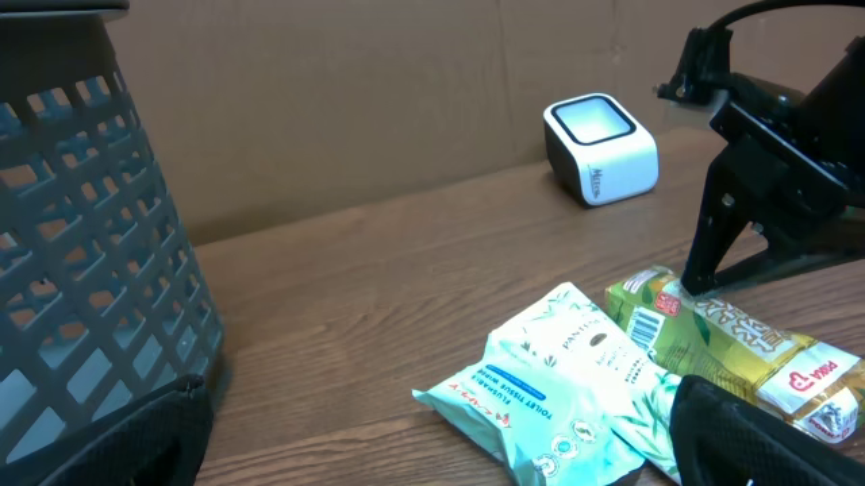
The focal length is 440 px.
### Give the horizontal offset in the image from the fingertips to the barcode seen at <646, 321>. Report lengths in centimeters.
Right 13.9 centimeters

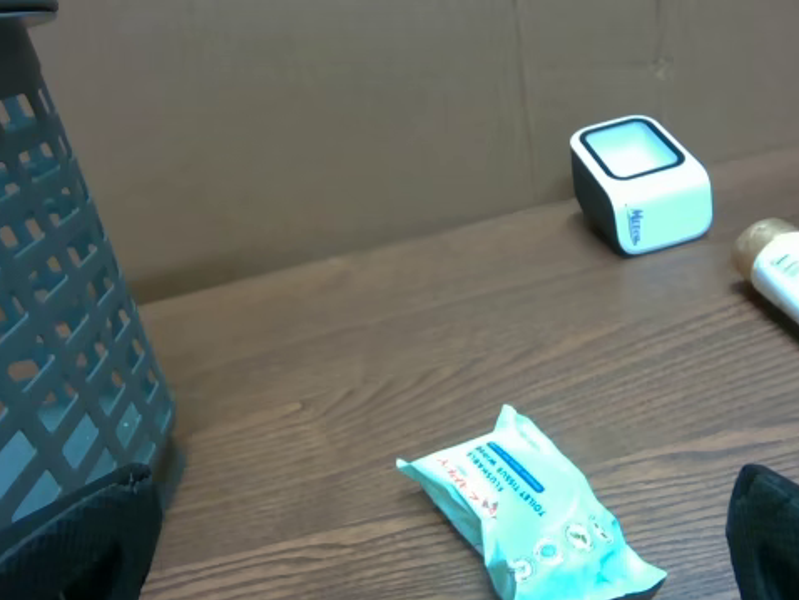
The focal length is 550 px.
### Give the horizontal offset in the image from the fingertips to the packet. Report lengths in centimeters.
Right 3.4 centimeters

